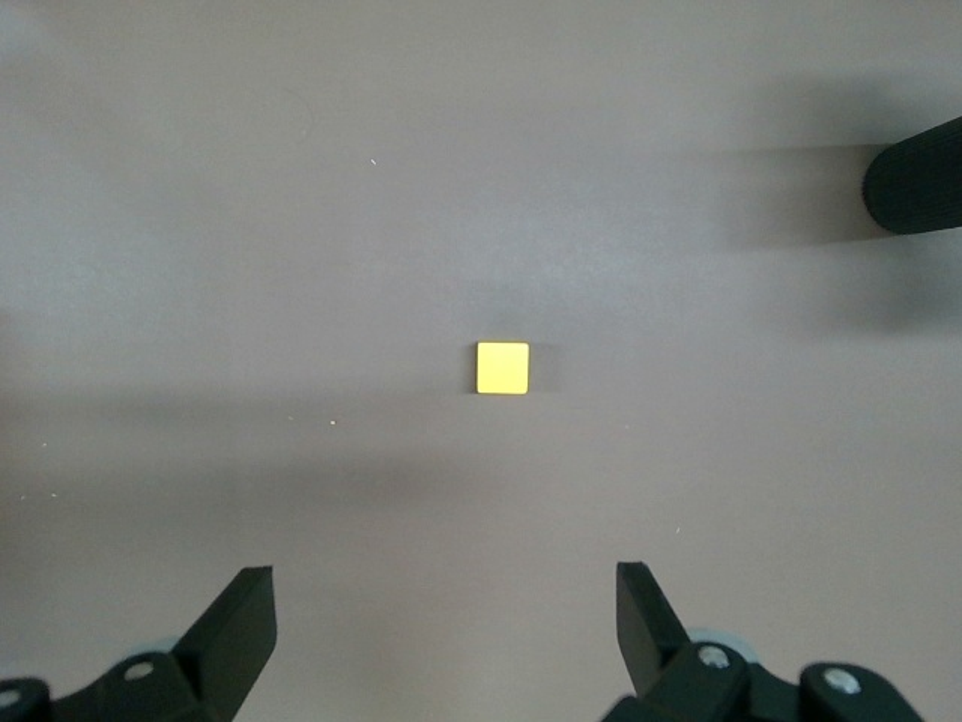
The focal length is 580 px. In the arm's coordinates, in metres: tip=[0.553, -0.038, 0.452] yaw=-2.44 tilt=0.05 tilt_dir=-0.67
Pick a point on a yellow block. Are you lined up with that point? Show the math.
Yellow block: pixel (501, 367)
Where the gripper would land: (474, 390)
Gap right in the image ≈ 0.027 m
Gap up in the image ≈ 0.027 m
Image right, in the arm's axes = (cos(yaw), sin(yaw)) = (cos(-2.44), sin(-2.44)) = (-0.764, -0.645)
Image up, in the arm's axes = (-sin(yaw), cos(yaw)) = (0.645, -0.764)
Move = gap right · image right + gap up · image up = 0.027 · (-0.764, -0.645) + 0.027 · (0.645, -0.764) = (-0.003, -0.038) m
Goal = tip + move = (0.553, -0.038) + (-0.003, -0.038) = (0.550, -0.076) m
Distance to move = √((-0.003)² + (-0.038)²) = 0.038 m
Lined up (within 0.02 m)? 0.038 ≥ 0.02, so no
